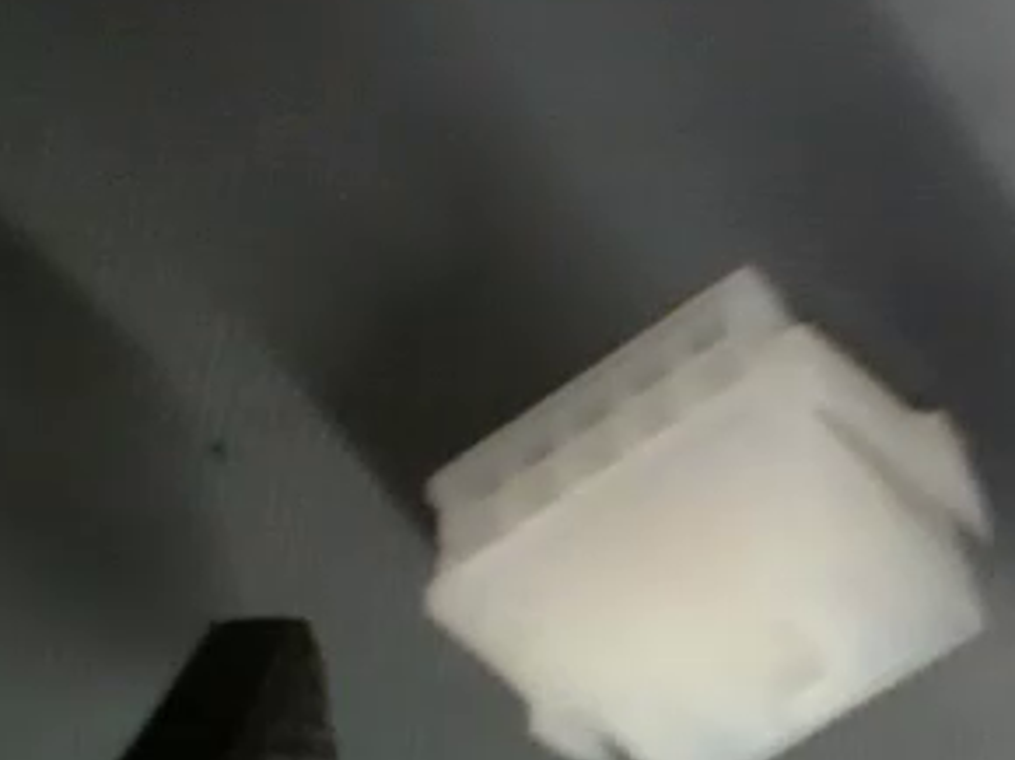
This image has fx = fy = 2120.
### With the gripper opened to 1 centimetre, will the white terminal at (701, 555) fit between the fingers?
No

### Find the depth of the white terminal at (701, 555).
12.6 centimetres

